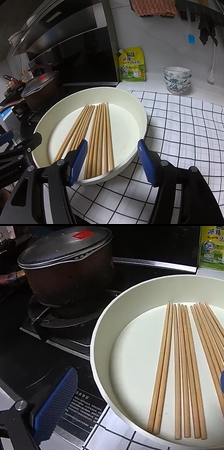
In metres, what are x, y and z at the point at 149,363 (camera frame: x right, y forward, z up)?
(0.053, 0.254, -0.038)

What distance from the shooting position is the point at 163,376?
231mm

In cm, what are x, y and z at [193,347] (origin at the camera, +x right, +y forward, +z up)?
(12.3, 25.4, -1.6)

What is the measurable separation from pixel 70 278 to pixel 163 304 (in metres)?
0.18

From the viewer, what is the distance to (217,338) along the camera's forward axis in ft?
0.83

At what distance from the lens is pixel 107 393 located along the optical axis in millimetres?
182

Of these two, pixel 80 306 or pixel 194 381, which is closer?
pixel 194 381

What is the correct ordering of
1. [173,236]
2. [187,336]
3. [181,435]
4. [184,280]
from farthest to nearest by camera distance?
[173,236] > [184,280] > [187,336] > [181,435]

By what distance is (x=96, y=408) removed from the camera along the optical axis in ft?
0.80

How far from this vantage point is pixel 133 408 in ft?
0.70

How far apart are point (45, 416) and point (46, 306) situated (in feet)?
0.97

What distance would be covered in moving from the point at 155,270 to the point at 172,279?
0.731 feet

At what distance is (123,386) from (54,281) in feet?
0.64

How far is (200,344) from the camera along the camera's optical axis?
0.26 m

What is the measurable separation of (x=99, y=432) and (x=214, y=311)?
0.943 ft

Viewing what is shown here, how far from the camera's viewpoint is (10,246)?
393 mm

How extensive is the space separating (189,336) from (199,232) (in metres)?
0.32

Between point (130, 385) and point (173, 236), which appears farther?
point (173, 236)

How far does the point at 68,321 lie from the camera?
0.33m

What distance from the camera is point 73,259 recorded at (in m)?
0.25

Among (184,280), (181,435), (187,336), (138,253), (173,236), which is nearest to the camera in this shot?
(181,435)

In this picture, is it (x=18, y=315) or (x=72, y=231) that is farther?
(x=18, y=315)

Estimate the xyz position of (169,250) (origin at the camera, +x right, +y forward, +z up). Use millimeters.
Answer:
(162, 463, 258)
